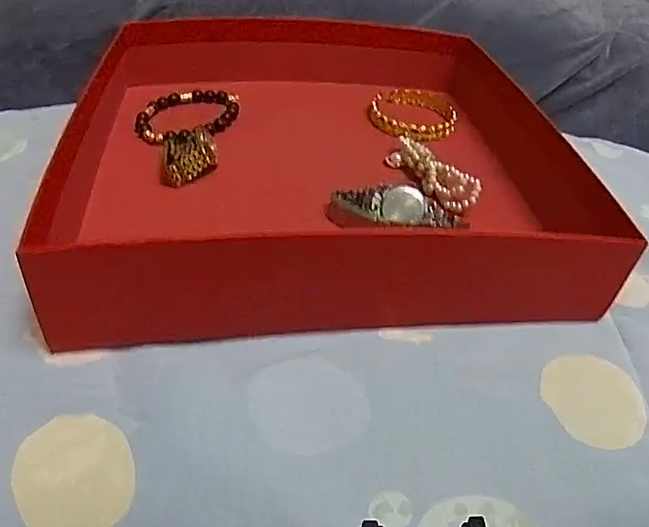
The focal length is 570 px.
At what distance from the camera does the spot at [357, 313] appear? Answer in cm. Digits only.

21.3

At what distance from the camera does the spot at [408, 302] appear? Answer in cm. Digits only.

21.4

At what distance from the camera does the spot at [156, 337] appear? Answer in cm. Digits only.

20.3

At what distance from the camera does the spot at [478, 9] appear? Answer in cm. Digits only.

75.4

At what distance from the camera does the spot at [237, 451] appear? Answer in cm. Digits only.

17.7

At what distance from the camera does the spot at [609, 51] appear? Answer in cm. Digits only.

78.6

